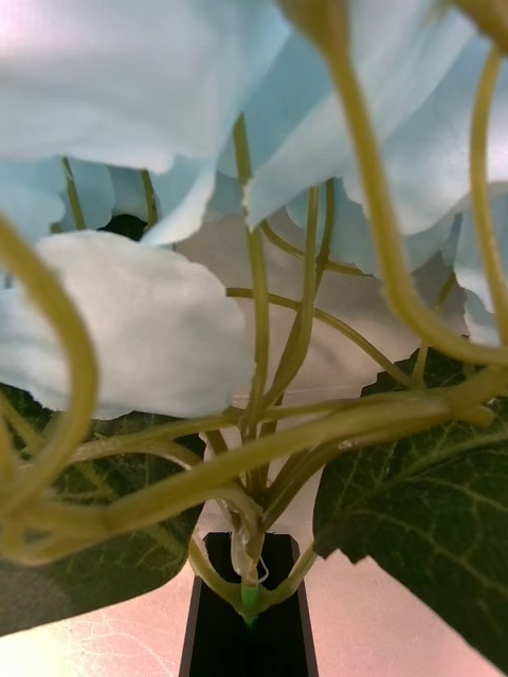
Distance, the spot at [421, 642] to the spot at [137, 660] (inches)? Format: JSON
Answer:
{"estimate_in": 3.3}
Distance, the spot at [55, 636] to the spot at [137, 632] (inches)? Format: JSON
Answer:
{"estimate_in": 0.9}
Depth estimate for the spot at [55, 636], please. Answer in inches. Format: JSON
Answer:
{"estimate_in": 4.6}
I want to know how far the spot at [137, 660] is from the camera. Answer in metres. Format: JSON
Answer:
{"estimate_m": 0.119}
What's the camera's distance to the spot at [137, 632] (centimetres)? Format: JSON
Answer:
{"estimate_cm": 11.6}
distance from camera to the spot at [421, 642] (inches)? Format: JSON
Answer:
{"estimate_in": 4.8}
